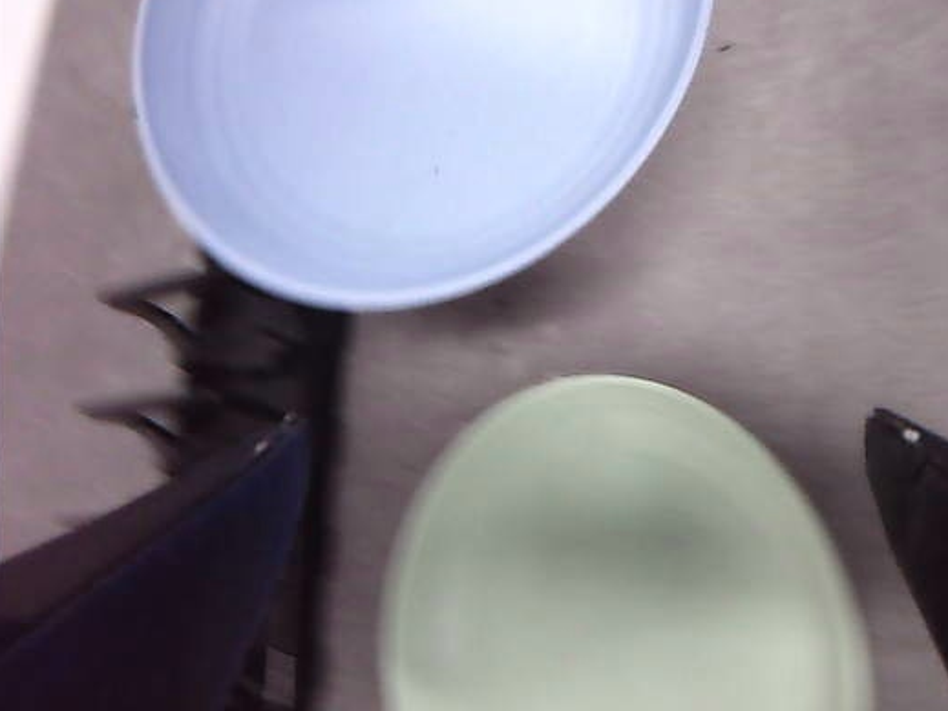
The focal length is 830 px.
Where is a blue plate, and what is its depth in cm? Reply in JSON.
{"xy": [421, 55], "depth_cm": 30.9}
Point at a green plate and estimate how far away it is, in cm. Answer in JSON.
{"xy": [621, 554], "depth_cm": 34.1}
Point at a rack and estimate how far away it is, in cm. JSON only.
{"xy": [229, 362], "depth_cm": 45.1}
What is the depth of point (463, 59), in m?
0.309
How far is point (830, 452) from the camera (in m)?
0.313
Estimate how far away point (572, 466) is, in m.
0.362
